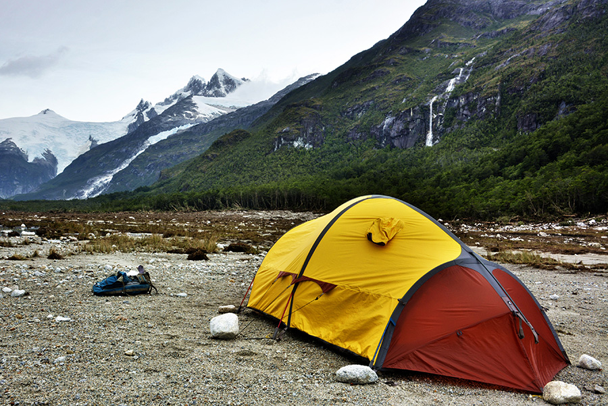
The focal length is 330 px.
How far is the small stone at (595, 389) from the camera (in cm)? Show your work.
Endpoints: (584, 386), (605, 392)
Real span ≈ 29.0 cm
Span in the image = √((605 - 584)² + (392 - 386)²) = 22 px
Distance = focal length · real span / span in the image = 330 · 29.0 / 22 = 435.0 cm
